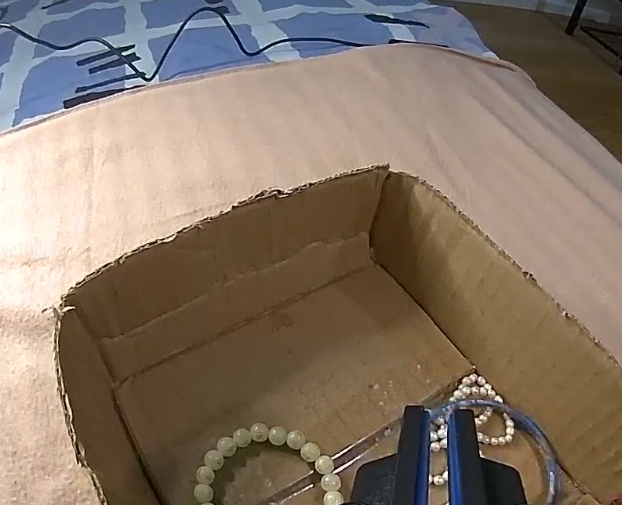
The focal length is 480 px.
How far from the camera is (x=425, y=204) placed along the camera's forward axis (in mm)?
218

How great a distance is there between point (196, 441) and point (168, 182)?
171mm

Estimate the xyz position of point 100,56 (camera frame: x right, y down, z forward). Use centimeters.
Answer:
(-23.7, -21.0, 46.0)

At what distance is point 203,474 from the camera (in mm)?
172

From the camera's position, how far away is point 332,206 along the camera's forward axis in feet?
0.738

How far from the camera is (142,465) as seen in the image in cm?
17.8

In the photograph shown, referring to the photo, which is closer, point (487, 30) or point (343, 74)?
point (343, 74)

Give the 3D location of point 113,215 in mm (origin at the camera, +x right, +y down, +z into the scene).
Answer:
(-123, -25, 282)

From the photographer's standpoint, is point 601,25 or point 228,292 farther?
point 601,25

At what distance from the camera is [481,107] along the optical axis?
0.393 m

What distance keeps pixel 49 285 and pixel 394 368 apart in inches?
7.65

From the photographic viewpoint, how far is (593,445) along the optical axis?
16.9 cm

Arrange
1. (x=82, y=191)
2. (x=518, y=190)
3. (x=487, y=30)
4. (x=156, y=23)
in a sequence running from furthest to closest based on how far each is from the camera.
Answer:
(x=487, y=30) → (x=156, y=23) → (x=518, y=190) → (x=82, y=191)

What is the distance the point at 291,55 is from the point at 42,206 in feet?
0.907

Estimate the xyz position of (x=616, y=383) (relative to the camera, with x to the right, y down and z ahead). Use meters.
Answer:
(0.117, 0.050, 0.156)

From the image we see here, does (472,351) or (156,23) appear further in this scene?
(156,23)

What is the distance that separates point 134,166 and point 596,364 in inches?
11.54

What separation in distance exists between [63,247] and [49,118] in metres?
0.148

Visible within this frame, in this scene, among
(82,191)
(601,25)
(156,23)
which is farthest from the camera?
(601,25)

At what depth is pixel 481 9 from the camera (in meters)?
1.594

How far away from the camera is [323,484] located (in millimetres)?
175

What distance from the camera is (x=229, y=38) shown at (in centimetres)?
48.1

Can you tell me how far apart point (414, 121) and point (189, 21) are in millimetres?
327
